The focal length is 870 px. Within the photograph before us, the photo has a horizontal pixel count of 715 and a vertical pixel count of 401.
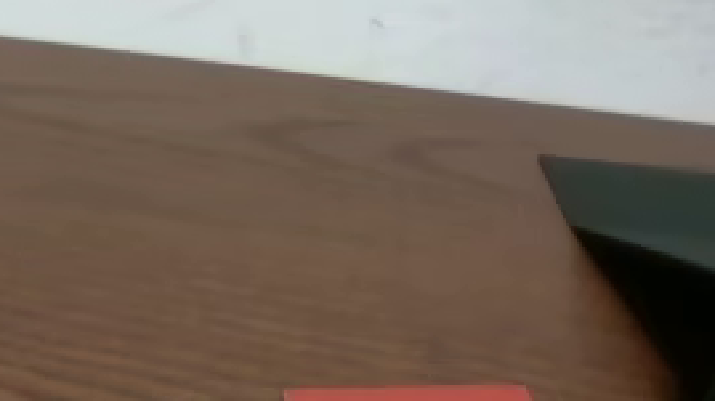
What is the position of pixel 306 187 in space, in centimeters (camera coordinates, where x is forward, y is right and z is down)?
(48.7, -3.0, -0.7)

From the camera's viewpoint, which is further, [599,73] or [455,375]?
[599,73]

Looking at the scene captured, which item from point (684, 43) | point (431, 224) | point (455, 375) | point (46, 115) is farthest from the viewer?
point (684, 43)

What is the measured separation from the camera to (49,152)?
18.95 inches

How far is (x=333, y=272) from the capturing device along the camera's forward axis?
1.389 feet

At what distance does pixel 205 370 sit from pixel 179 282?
59 mm

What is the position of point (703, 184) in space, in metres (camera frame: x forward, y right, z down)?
(0.554, 0.203, -0.009)

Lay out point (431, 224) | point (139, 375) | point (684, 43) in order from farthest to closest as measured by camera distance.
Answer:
point (684, 43) > point (431, 224) > point (139, 375)

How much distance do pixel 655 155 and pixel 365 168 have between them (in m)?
0.196

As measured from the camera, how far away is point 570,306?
16.87 inches

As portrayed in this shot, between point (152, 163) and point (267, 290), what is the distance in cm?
12.9

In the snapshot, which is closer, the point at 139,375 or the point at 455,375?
the point at 139,375

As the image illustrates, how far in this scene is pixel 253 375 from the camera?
1.154ft

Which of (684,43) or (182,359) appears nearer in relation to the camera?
(182,359)

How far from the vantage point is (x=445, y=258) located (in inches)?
17.62

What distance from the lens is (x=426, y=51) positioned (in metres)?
0.611

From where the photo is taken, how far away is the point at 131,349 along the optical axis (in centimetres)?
35.3

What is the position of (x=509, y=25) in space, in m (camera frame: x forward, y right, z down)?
(0.600, 0.097, -0.117)

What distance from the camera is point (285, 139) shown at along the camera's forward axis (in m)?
0.535

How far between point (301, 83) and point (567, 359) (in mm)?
294

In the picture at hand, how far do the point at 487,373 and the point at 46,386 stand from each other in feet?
0.604

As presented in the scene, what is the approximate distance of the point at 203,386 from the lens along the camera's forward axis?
0.342 meters

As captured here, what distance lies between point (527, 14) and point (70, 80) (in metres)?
0.308
